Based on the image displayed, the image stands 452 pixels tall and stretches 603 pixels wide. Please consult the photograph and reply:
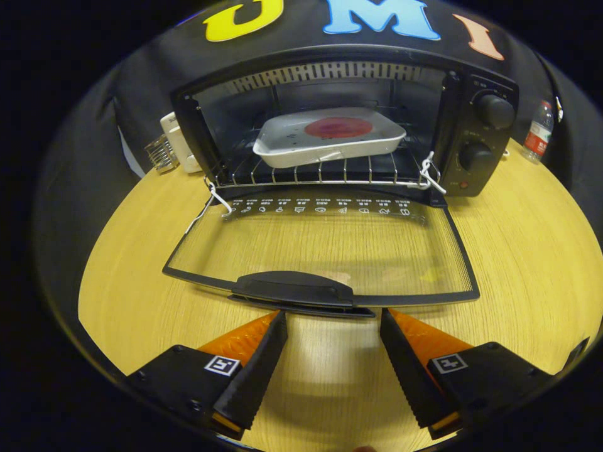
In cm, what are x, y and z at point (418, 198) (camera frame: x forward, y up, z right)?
(16.4, 3.1, 10.4)

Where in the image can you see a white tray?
(282, 147)

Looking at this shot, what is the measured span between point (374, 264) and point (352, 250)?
0.026m

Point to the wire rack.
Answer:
(320, 172)

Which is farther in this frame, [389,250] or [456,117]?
[389,250]

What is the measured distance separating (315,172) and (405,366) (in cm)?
19.1

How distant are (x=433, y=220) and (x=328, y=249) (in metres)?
0.118

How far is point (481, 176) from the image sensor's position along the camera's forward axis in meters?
0.148

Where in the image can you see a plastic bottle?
(538, 132)

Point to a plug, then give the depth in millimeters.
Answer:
[188,157], 329 millimeters

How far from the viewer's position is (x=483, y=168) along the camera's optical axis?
5.17 inches

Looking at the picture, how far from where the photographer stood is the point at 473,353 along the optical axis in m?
0.049

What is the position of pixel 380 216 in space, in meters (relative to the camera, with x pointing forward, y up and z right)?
(0.204, 0.012, 0.082)

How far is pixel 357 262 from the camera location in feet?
0.587

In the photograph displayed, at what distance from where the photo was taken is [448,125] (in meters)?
0.121

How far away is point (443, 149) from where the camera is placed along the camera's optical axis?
0.143 m

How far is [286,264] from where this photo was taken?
193mm

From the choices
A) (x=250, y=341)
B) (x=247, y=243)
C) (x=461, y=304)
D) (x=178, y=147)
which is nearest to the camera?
(x=250, y=341)

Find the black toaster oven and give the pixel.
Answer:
(477, 125)

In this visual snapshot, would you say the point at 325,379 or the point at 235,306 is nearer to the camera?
the point at 325,379

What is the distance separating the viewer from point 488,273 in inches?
5.17

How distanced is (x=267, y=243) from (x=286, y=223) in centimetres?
3.3
